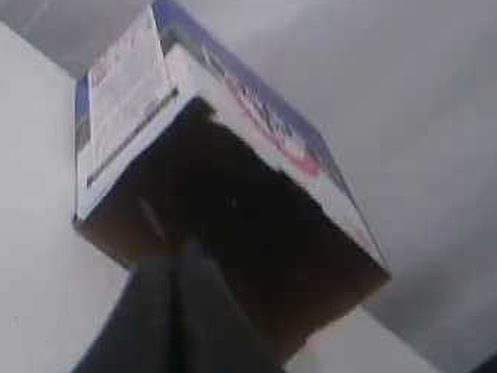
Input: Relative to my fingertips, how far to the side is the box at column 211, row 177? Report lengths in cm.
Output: right by 3.5 cm
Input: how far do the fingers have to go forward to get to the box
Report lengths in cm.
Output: 39.1 cm
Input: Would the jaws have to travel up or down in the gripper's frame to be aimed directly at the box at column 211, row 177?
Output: down
